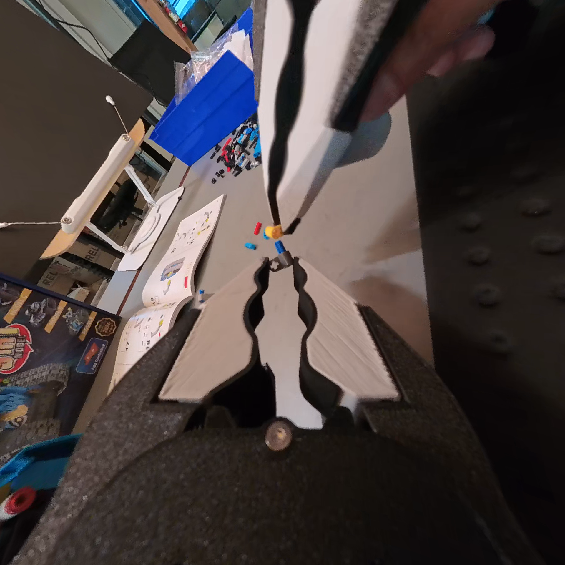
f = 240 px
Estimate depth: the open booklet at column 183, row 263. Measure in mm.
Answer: 340 millimeters
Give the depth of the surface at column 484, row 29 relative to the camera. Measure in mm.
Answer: 115 millimeters
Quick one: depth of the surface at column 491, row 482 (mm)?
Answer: 49 millimeters
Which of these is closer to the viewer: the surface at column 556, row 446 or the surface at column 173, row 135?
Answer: The surface at column 556, row 446
